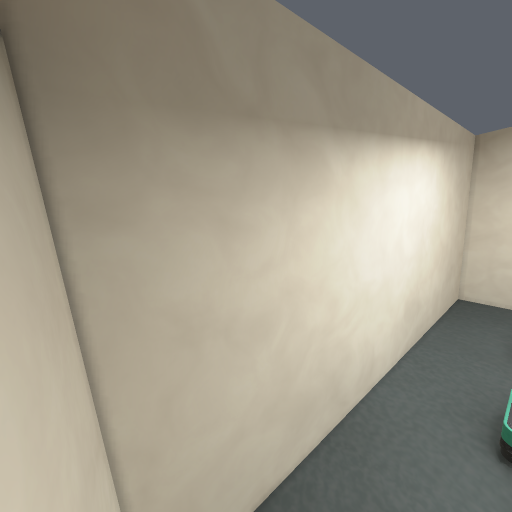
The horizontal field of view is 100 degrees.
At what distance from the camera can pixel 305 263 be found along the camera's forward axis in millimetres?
1246

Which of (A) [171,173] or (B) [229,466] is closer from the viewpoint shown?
(A) [171,173]

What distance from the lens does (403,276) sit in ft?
6.983

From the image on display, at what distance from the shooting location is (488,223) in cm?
320.4

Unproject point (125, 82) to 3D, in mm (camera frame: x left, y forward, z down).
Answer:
(402, 663, -535)

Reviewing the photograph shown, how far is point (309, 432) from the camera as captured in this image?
1.454 m

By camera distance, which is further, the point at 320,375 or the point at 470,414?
the point at 470,414

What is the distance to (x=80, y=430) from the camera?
48.1cm

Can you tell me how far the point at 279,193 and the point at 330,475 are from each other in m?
1.747

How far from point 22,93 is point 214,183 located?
1.788 feet

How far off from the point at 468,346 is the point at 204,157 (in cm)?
337.2

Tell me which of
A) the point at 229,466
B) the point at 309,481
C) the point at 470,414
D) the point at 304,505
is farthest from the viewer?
the point at 470,414

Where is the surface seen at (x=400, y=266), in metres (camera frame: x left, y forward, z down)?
(-1.383, 2.059, 0.100)

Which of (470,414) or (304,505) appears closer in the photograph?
(304,505)

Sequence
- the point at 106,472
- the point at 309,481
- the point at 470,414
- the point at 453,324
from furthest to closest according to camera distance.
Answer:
the point at 453,324
the point at 470,414
the point at 309,481
the point at 106,472

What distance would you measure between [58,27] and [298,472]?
2289 millimetres

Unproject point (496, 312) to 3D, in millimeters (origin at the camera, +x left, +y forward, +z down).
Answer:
(-3485, 3117, 819)

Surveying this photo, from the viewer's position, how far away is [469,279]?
3.477 meters

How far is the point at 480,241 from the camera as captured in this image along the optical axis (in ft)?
10.838

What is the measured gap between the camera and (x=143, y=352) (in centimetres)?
77.7

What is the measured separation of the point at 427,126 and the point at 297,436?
2871mm

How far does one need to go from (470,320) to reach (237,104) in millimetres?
3970

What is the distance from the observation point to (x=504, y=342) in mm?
2462
